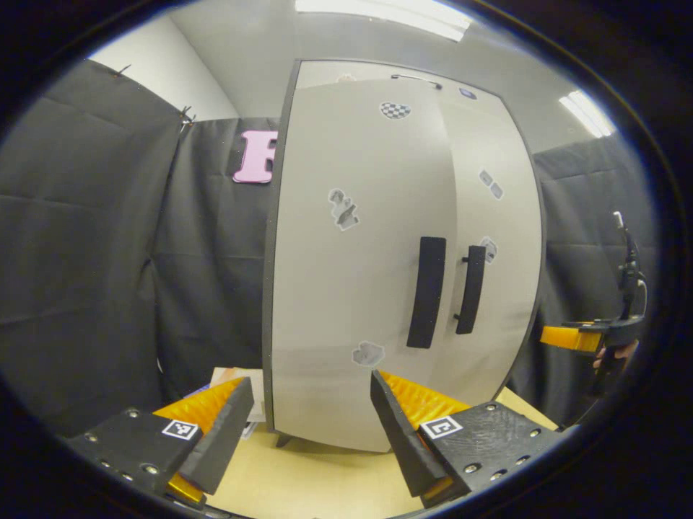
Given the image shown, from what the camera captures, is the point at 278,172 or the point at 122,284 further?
the point at 122,284

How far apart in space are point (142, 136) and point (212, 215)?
58.6 cm

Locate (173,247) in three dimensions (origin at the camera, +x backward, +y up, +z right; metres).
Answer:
(-0.795, 0.063, -0.744)

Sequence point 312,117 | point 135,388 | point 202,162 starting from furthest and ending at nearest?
point 202,162, point 135,388, point 312,117

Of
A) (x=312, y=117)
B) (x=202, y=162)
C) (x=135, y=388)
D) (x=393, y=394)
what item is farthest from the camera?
(x=202, y=162)

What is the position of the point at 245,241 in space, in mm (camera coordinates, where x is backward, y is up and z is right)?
(-916, 92, -432)

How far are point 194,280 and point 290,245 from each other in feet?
2.489

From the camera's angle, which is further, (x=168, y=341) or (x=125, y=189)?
(x=168, y=341)

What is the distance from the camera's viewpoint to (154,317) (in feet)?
2.302

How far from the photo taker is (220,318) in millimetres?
852

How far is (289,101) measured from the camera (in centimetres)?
33.5

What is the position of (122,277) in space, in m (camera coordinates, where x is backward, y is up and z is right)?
(-0.561, -0.076, -0.840)

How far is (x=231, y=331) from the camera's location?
86.4 cm

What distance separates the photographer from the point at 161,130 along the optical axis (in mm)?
676

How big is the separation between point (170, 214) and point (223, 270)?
40.6cm

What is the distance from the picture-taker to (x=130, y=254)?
611 mm

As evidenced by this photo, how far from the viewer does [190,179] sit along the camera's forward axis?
33.18 inches

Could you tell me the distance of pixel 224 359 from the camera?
0.840m

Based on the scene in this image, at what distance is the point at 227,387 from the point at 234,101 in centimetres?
296.3

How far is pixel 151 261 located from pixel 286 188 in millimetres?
871

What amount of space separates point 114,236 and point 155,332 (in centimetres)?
51.8

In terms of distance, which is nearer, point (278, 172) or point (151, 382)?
point (278, 172)

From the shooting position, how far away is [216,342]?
0.836m
